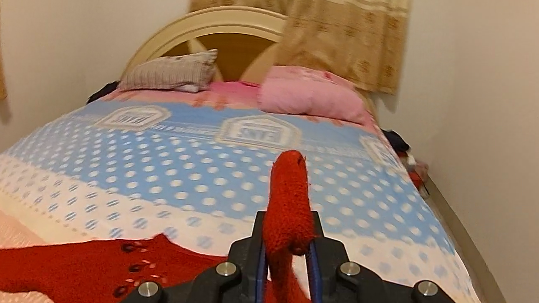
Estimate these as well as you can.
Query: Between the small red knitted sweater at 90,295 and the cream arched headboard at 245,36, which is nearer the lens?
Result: The small red knitted sweater, it seems.
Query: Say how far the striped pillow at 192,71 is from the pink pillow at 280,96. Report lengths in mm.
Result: About 657 millimetres.
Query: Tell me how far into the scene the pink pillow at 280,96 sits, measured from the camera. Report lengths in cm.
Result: About 124.4 centimetres from the camera.
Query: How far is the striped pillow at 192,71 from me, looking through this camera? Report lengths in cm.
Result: 149.7 centimetres or so.
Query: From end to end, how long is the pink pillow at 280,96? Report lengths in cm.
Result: About 52.9 centimetres.
